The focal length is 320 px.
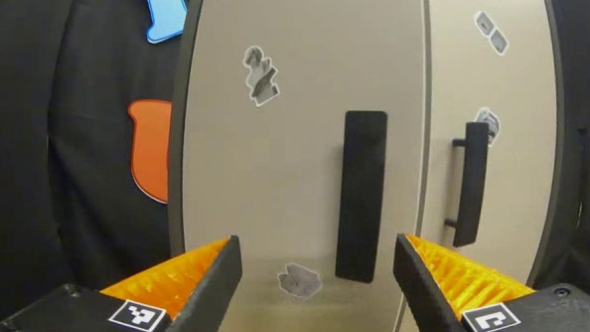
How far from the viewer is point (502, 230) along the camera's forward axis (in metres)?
0.30

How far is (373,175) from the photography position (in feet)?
0.76

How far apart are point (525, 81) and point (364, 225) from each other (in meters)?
0.26

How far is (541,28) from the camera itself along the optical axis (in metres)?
0.28

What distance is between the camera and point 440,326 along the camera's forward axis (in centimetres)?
8.3

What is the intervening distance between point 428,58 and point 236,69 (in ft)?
0.58

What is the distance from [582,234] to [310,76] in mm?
1269

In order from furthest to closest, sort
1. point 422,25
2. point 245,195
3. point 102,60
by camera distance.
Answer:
point 102,60
point 245,195
point 422,25

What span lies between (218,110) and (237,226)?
0.417 ft

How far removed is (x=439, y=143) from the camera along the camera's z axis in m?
0.25

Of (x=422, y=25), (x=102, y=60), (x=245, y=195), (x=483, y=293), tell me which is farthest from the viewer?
(x=102, y=60)

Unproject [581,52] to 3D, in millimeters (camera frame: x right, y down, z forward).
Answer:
(1036, -400, 726)

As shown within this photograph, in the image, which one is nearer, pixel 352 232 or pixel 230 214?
pixel 352 232

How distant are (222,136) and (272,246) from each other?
125 millimetres

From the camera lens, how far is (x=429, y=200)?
0.852ft

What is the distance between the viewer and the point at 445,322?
81mm

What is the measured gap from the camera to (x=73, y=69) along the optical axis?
0.69 metres

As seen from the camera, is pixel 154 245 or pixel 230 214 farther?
pixel 154 245

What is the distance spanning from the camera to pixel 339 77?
0.25 metres

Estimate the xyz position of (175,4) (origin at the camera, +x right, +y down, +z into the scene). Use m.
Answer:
(-0.363, -0.500, 0.755)

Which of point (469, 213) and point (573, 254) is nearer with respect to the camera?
point (469, 213)

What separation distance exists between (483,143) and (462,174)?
36mm

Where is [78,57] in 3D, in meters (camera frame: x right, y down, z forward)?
(-0.622, -0.297, 0.694)
